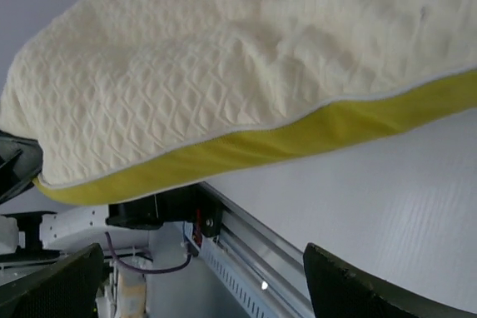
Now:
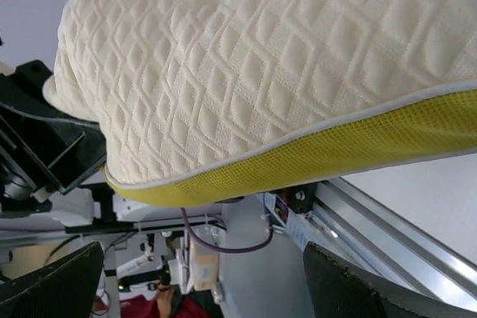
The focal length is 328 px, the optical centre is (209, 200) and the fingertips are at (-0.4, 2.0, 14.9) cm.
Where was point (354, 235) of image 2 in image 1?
[251, 254]
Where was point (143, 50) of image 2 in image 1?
[76, 92]
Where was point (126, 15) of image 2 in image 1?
[66, 68]
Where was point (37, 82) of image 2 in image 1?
out of view
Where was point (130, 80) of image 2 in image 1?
[65, 110]
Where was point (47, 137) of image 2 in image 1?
out of view
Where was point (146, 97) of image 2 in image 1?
[76, 123]
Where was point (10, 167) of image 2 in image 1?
out of view
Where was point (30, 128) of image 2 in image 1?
out of view
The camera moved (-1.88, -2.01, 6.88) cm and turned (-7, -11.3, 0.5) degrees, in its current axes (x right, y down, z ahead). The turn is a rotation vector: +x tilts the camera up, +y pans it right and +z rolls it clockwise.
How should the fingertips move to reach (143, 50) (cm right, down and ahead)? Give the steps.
In image 1: (76, 92)
Lens distortion: small
Corrected for the turn = (76, 92) rotated by (7, 11.3, -0.5) degrees = (141, 54)
Disparity in y = 54 − 50 = 4 px, too small to triangulate
Depth by eye ≈ 16.4 cm
Right of the camera = (x − centre x) × depth ÷ focal length = (143 − 209) × 16.4 ÷ 328 = -3.3 cm
Down from the camera = (y − centre y) × depth ÷ focal length = (50 − 200) × 16.4 ÷ 328 = -7.5 cm
From the fingertips = (right, down, depth) − fingertips = (-3.3, -7.5, 16.4) − (-0.4, 2.0, 14.9) = (-2.9, -9.5, 1.5) cm
Between the fingers? no
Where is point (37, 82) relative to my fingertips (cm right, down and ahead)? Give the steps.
In image 1: out of view, so can't triangulate
Depth by eye ≈ 25.8 cm
Right of the camera ≈ -13.8 cm
Down from the camera ≈ -9.3 cm
From the fingertips = (right, down, depth) − fingertips = (-13.8, -9.3, 25.8) − (-0.4, 2.0, 14.9) = (-13.4, -11.3, 10.9) cm
Between the fingers? no
